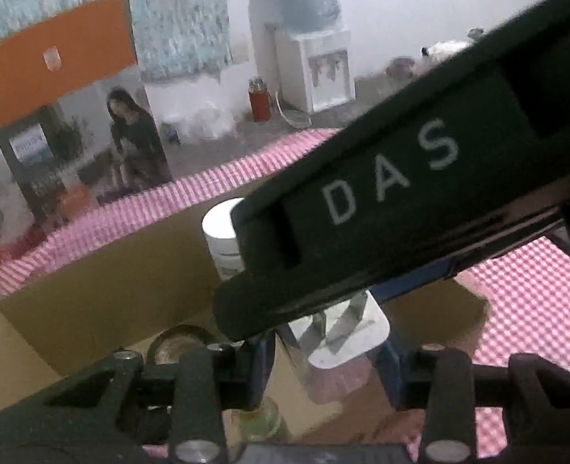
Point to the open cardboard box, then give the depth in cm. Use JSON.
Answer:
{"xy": [52, 295], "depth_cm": 33.4}

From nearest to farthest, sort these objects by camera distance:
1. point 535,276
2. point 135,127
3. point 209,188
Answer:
point 535,276
point 209,188
point 135,127

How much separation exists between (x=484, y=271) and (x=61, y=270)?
15.63 inches

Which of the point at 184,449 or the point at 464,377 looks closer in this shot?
the point at 184,449

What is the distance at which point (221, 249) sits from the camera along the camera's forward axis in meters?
0.327

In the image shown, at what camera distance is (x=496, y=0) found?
7.186 feet

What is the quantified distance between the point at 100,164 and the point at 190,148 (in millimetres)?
662

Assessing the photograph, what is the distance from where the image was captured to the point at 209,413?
75 mm

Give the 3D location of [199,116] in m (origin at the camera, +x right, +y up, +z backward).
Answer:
(-0.393, 0.515, -1.844)

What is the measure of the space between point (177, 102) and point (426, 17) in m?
1.443

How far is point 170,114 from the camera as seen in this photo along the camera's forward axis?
1853mm

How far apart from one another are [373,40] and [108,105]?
1.508m

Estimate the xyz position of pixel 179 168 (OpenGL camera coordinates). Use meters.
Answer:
(-0.429, 0.252, -1.664)

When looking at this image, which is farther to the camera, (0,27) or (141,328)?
(0,27)

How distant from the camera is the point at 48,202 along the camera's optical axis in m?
1.116

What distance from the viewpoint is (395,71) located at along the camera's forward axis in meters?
2.125

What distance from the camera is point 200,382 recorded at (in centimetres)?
8.7

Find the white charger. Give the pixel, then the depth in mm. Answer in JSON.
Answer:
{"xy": [348, 335], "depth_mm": 118}

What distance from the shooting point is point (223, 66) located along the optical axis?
183.7 cm
